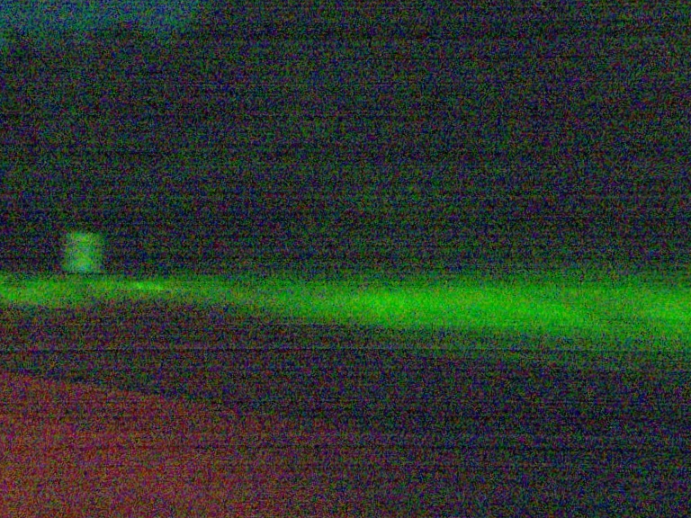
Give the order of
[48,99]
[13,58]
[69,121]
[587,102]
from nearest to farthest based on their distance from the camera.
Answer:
[587,102], [69,121], [48,99], [13,58]

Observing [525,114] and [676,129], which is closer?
[676,129]

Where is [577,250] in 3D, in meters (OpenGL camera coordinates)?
(6.99, 0.27, -27.54)

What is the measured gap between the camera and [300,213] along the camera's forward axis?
106 feet

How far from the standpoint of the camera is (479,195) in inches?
1155

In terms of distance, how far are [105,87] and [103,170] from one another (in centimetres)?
722

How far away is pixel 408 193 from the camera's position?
2970cm

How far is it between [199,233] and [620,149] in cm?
1809

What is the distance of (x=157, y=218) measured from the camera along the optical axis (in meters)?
38.1

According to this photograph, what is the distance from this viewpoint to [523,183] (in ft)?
99.3

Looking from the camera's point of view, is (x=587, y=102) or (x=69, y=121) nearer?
(x=587, y=102)

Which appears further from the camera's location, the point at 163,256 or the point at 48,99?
the point at 48,99

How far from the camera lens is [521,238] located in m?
28.4

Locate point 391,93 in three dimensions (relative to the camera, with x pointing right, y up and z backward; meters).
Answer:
(1.53, 5.38, -29.96)

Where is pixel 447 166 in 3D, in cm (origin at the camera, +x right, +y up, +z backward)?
(339, 302, -3022)

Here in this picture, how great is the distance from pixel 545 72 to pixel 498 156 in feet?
17.2

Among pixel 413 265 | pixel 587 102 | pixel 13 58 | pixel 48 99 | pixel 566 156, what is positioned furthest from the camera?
pixel 13 58

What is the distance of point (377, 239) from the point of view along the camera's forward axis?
3013 centimetres

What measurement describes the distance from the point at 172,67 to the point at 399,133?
38.6 ft

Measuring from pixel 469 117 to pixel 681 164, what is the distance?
6.86 m

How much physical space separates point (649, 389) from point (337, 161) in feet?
93.1

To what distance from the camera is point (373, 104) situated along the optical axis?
29480mm

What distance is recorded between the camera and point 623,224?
26.7 metres
